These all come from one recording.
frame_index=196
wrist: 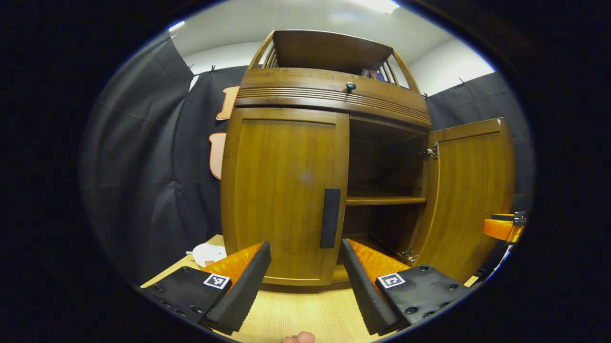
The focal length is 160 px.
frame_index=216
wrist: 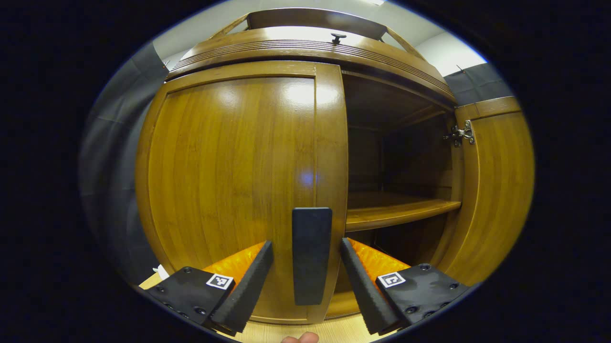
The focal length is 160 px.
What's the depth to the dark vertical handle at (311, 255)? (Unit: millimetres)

approximately 121 millimeters

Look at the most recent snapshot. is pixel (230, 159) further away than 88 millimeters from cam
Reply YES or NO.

YES

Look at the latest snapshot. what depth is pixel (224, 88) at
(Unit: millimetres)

approximately 129 millimeters

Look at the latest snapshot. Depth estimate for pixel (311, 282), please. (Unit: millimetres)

approximately 118 millimeters

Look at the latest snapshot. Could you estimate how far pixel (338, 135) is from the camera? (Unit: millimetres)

approximately 141 millimeters

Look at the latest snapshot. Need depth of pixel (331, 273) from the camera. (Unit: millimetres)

approximately 135 millimeters

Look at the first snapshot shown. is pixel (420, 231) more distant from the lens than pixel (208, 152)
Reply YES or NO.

NO

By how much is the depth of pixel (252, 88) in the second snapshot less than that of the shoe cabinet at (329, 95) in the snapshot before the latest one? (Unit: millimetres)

181 millimeters

